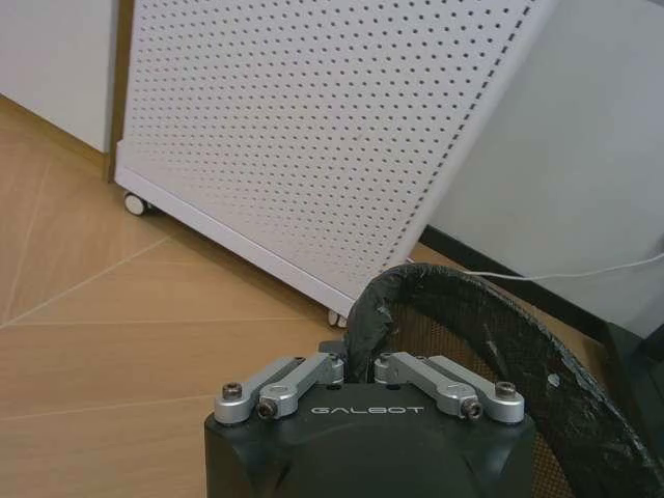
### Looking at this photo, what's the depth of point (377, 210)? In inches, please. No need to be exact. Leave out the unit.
24

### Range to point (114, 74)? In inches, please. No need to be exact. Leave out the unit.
28

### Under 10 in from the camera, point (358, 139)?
no

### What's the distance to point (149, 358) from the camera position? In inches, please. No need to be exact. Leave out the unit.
23

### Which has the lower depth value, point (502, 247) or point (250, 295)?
point (250, 295)

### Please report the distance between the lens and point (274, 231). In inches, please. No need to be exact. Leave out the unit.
27

